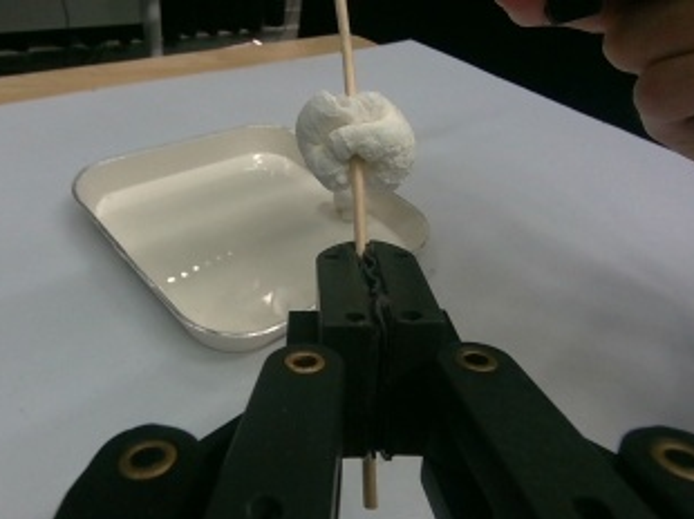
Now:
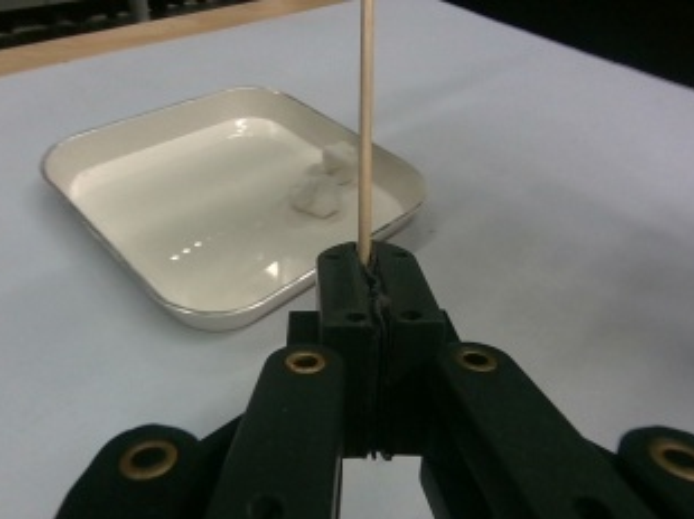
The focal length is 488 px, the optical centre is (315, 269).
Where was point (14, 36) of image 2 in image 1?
[29, 56]
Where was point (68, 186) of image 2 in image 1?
[95, 207]
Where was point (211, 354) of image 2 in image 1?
[224, 372]
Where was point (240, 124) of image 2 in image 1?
[257, 158]
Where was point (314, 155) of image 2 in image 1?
[325, 193]
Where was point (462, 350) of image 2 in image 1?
on the gripper
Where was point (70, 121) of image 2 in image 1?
[96, 146]
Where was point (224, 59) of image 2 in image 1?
[243, 96]
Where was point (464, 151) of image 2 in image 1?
[464, 197]
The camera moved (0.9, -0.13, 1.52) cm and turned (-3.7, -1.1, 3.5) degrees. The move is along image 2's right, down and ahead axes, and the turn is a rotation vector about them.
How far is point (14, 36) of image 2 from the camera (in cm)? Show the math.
In image 1: (29, 56)
Lens distortion: small
With the camera's turn undone = (29, 56) rotated by (3.7, 1.1, -3.5) degrees = (20, 38)
Parallax in x = 20 - 14 = 6 px, too small to triangulate
Depth ≈ 170.2 cm
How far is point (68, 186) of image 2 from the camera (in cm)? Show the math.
In image 1: (95, 207)
Lens distortion: small
With the camera's turn undone = (95, 207) rotated by (3.7, 1.1, -3.5) degrees = (100, 189)
Parallax in x = 100 - 68 = 32 px
Pixels from centre = 100 - 315 = -215 px
Depth = (focal length * move right - pixels from centre * move ahead) / parallax = (488 * 0.9 - (-215) * 1.52) / 32 = (439.2 - (-326.8)) / 32 = 766 / 32 = 23.9 cm
